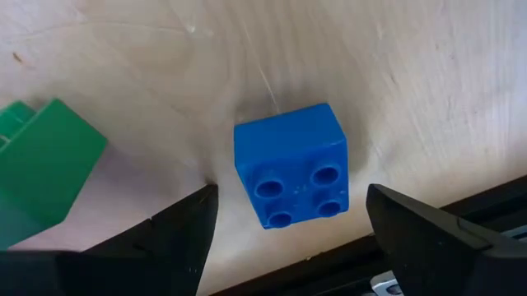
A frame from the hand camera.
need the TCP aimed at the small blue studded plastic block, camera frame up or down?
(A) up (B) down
A
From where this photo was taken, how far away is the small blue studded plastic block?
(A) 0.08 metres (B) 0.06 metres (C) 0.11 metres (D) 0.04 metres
A
